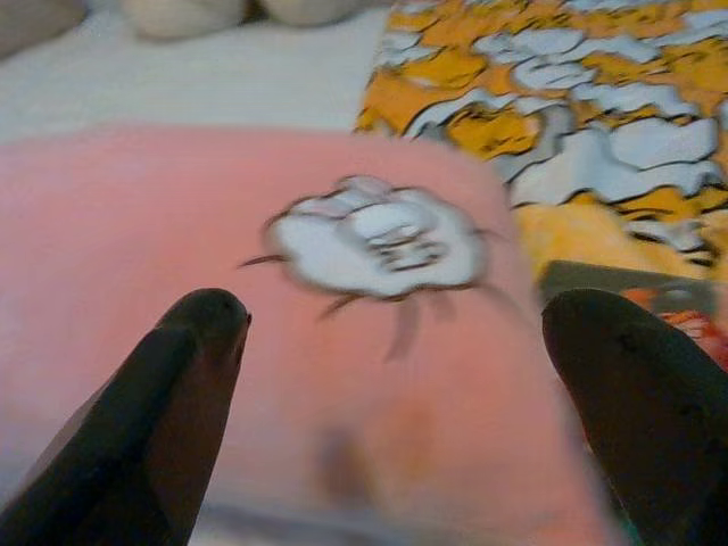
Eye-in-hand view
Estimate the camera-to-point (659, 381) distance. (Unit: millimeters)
68 millimeters
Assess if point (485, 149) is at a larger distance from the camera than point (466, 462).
Yes
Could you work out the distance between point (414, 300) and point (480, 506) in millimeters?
69 millimeters
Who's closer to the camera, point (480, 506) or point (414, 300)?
Point (480, 506)
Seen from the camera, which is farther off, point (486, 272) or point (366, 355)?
Point (486, 272)
